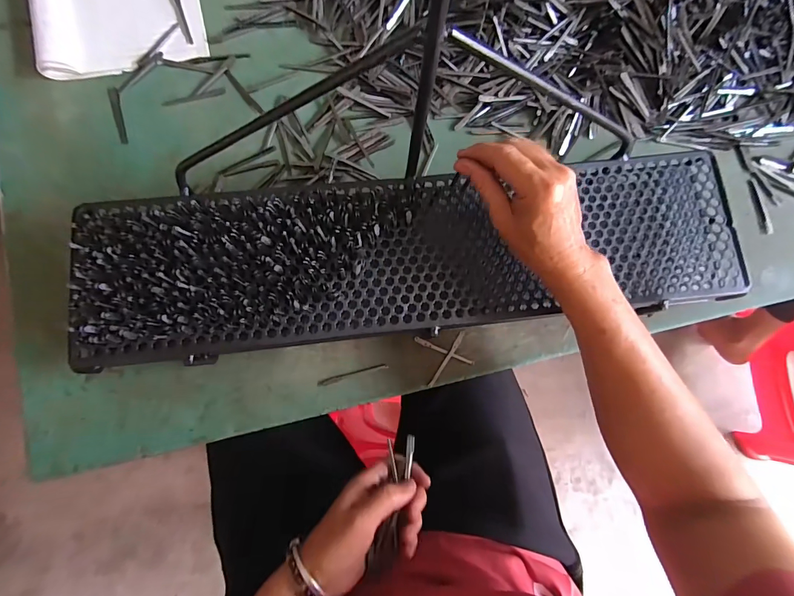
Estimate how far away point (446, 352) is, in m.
0.398
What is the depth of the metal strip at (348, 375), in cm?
39.4
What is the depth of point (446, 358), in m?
0.396
